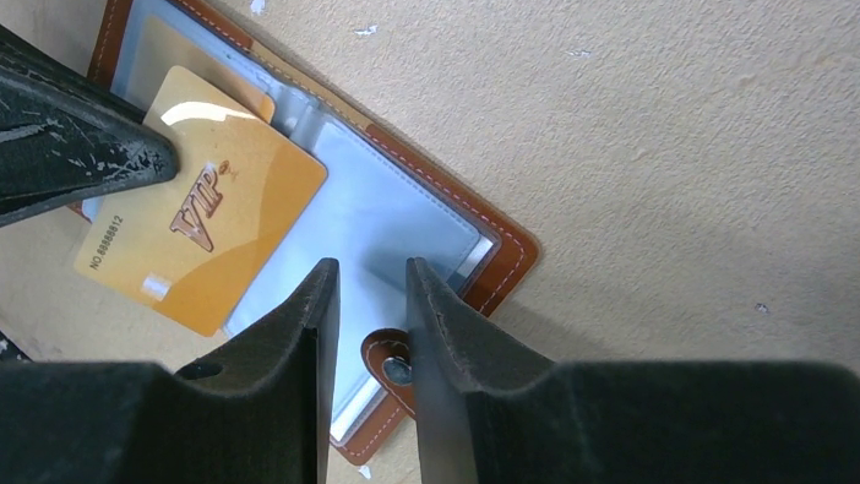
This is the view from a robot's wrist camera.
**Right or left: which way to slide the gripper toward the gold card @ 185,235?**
For the gold card @ 185,235, it's left.

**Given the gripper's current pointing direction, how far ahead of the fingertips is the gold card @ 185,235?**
Looks like 2.2cm.

